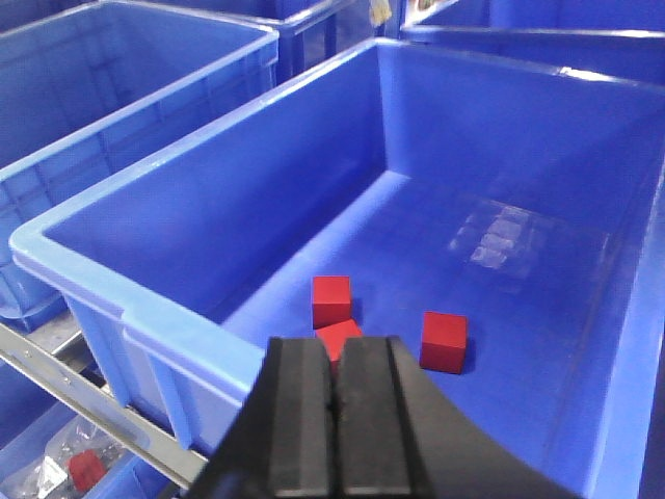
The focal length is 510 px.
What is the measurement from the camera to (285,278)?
1.735ft

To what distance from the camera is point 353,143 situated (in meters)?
0.632

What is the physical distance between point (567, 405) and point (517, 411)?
37mm

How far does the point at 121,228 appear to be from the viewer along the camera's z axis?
14.68 inches

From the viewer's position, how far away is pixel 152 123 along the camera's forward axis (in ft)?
1.655

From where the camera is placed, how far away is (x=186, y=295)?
45.7 cm

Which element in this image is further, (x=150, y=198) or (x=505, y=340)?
(x=505, y=340)

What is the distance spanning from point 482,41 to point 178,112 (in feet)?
1.243

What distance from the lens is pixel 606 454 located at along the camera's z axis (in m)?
0.203

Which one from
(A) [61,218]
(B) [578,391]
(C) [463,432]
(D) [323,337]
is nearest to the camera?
(C) [463,432]

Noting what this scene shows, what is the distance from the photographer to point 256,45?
0.603m

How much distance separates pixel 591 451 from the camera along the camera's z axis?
8.35 inches

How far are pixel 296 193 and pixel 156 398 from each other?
26.9 centimetres

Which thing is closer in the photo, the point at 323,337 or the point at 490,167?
the point at 323,337

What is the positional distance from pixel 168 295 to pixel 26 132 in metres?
0.431

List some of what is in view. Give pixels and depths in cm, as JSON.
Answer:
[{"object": "deep-blue crate", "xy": [156, 334], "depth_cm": 25.2}]

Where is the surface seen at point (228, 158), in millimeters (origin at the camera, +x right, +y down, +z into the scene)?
(-90, -64, 444)

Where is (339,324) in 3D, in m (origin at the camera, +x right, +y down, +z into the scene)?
(0.006, 0.078, 0.434)
